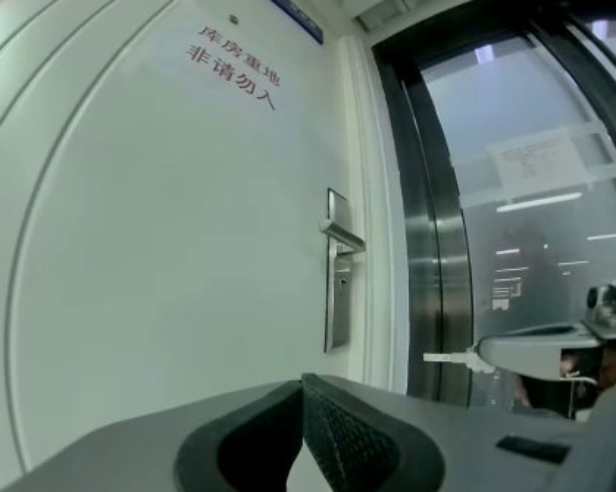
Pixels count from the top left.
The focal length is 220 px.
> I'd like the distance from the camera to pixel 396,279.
538 millimeters
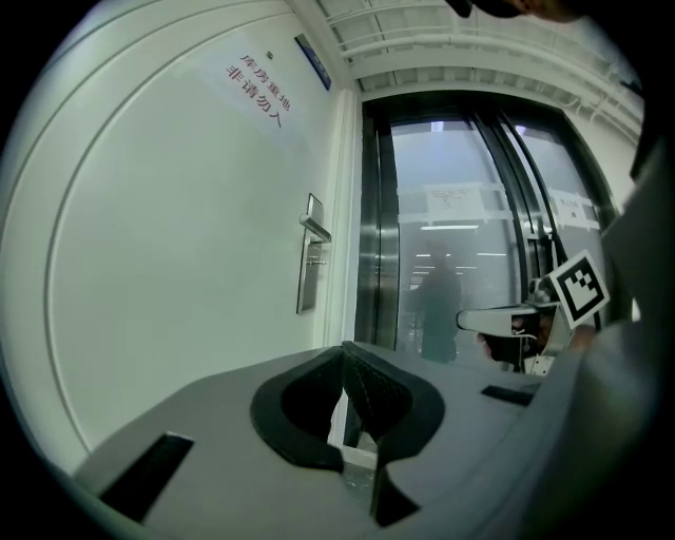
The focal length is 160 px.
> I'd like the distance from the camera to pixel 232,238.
234 millimeters
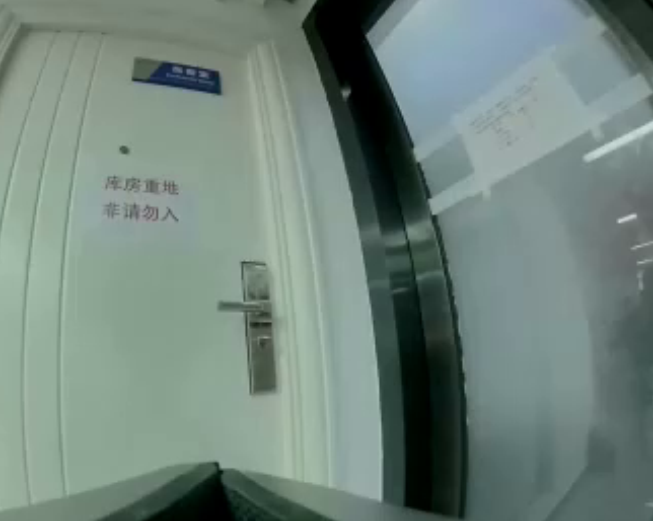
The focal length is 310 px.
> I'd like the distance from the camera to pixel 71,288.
498 millimeters
